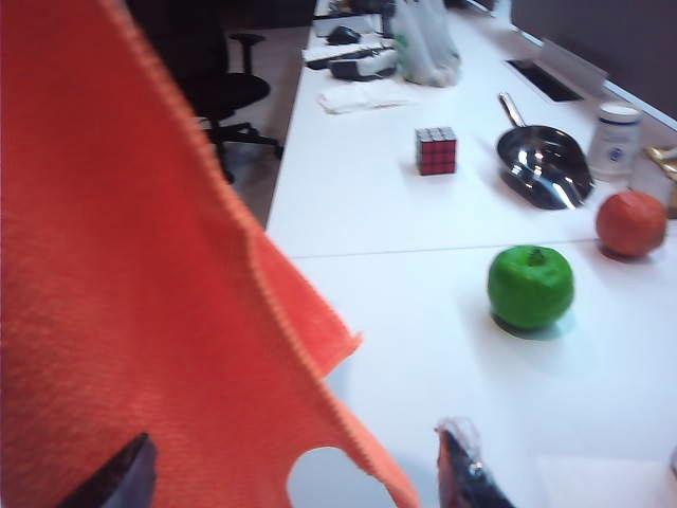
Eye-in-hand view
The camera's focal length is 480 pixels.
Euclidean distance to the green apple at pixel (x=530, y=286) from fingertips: 38.3cm
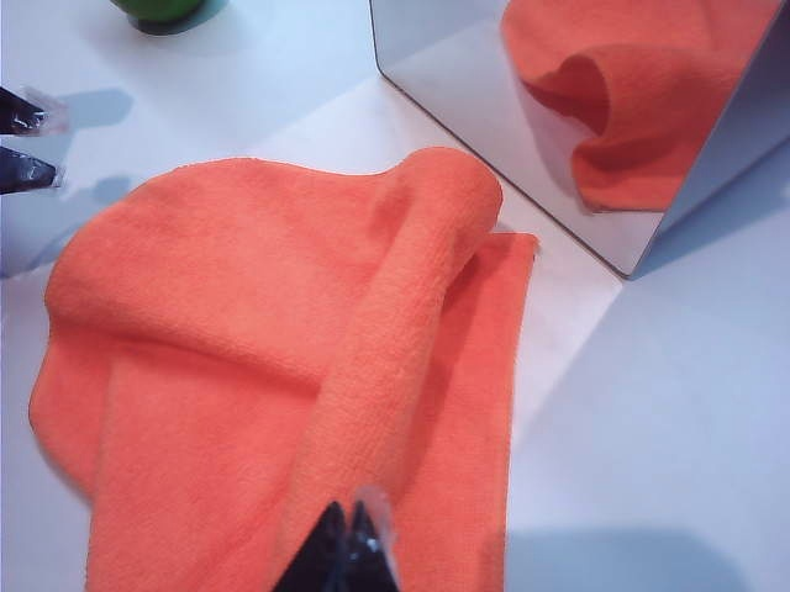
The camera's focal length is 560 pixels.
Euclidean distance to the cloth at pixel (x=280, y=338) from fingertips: 16.1cm
